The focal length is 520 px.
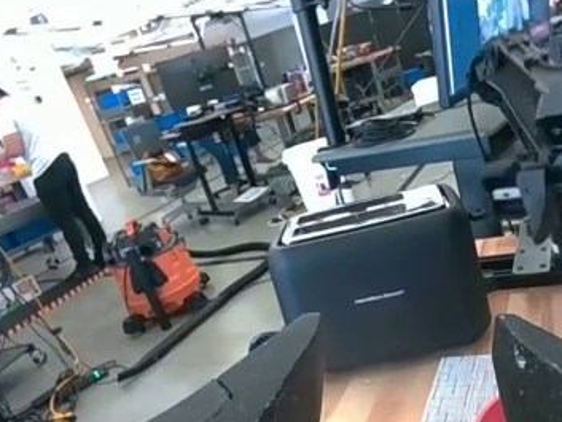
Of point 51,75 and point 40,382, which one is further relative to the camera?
point 51,75

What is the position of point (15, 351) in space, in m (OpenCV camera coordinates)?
(-1.509, 0.814, 3.179)

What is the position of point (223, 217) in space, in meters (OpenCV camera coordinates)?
(-0.475, 0.062, 4.630)

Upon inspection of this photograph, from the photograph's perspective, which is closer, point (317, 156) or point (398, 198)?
point (398, 198)

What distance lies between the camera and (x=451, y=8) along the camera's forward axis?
0.847m

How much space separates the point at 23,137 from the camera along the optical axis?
3811 mm

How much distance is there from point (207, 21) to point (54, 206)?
7.503 ft

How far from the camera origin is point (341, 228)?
0.574 meters

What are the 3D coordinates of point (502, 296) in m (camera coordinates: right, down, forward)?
(0.300, 0.116, 0.659)

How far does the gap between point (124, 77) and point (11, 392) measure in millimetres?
3253

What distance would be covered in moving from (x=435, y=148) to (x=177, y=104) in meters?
3.640

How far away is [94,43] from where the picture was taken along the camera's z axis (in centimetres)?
517.7

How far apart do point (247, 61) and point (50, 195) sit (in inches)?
84.00

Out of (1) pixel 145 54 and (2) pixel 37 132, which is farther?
(1) pixel 145 54

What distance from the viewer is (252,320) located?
272.7 centimetres

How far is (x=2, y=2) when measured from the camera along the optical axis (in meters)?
5.010

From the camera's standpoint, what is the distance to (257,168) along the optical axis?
4990 millimetres

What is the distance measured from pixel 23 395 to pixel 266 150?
296.8 cm

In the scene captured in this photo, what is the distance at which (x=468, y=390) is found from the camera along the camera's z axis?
51.3 cm

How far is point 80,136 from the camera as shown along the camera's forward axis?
17.332ft

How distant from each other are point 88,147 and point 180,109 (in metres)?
1.348

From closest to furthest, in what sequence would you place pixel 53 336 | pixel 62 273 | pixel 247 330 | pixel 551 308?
pixel 551 308
pixel 247 330
pixel 53 336
pixel 62 273

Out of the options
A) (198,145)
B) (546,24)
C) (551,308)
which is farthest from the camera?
(198,145)
